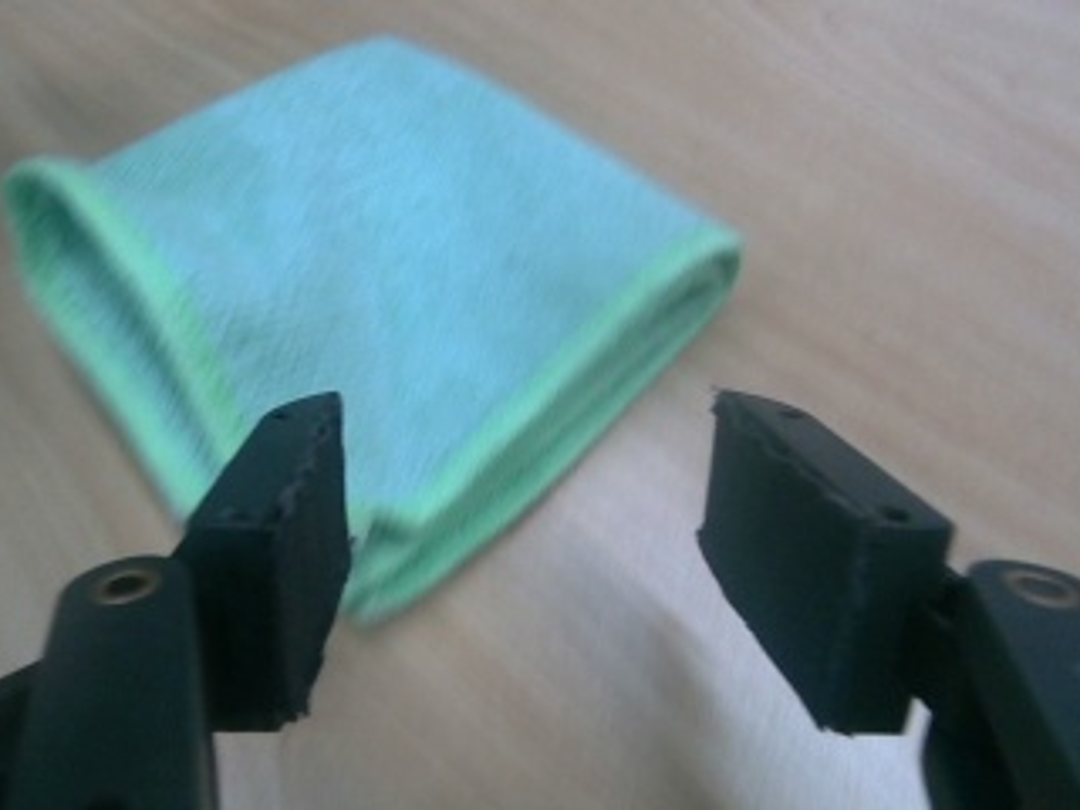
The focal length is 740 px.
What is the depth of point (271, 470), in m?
0.080
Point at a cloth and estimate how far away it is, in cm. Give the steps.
Pixel: (396, 275)
Edges: (143, 466), (512, 96)
Apparent size = √((512 − 143)² + (466 − 96)²) = 523 px
Actual size ≈ 12.5 cm
Depth = focal length × actual size ÷ apparent size = 740 × 12.5 ÷ 523 = 17.7 cm
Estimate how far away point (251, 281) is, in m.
0.165
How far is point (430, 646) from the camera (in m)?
0.143
